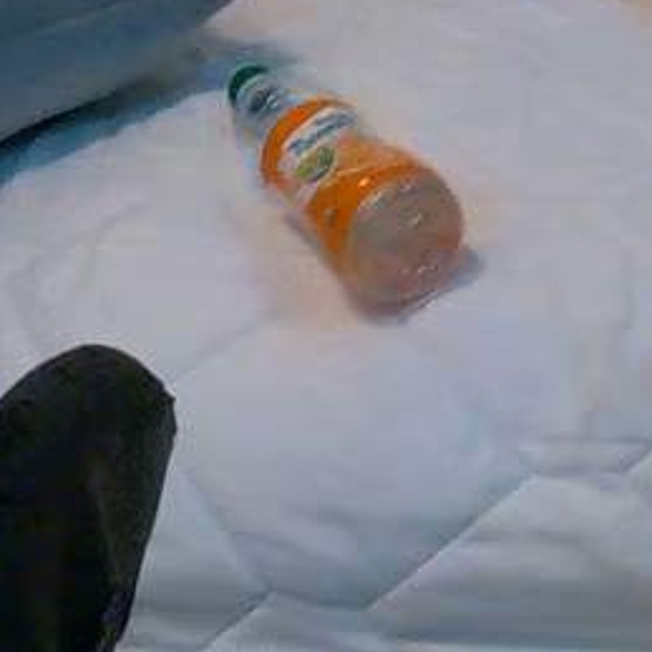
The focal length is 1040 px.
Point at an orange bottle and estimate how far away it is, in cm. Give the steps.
Position in the image: (373, 205)
Edges: (296, 212), (383, 143)
Apparent span = sqrt((383 - 296)^2 + (212 - 143)^2) = 111 px
Physical span: about 4.3 cm
Distance = focal length * physical span / apparent span = 1040 * 4.3 / 111 = 40.3 cm
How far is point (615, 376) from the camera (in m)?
0.367
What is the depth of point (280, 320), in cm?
41.6
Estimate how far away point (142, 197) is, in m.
0.492
